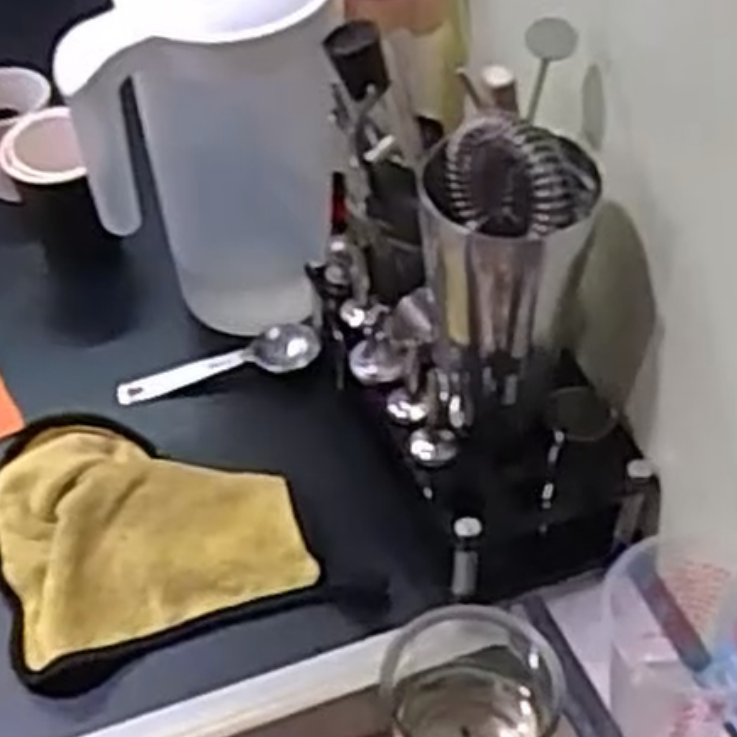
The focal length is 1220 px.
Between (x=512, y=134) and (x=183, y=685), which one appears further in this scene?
(x=183, y=685)

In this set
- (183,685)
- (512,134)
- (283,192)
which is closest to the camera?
(512,134)

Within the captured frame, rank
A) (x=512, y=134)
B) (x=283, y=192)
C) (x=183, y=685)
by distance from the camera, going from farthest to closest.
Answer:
(x=283, y=192), (x=183, y=685), (x=512, y=134)

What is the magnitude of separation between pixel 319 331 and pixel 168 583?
0.698 ft

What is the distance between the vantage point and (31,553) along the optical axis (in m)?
0.702

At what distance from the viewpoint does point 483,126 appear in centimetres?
59.5

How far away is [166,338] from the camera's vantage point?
83.5cm

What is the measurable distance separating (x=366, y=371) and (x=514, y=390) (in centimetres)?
8.7

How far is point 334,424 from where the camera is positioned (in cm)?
79.8

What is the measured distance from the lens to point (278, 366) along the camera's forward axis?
2.641 feet

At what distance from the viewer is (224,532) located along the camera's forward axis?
69.8 centimetres

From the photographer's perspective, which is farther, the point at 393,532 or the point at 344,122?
the point at 393,532

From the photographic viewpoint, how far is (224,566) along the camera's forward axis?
687 millimetres

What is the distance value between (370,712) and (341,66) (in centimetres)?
35.7

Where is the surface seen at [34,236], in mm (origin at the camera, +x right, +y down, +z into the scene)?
(-243, -96, 888)

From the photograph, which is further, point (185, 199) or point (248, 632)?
point (185, 199)

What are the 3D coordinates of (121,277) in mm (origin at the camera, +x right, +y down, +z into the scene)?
(-170, -62, 839)

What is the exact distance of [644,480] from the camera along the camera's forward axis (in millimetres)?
667

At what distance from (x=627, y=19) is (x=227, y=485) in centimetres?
33.2

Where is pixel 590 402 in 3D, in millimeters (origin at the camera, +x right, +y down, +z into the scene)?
(121, 19, 679)

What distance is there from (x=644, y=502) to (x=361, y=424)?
0.206 m

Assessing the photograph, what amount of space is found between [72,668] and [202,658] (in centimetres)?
7.2

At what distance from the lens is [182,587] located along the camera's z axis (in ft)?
2.228
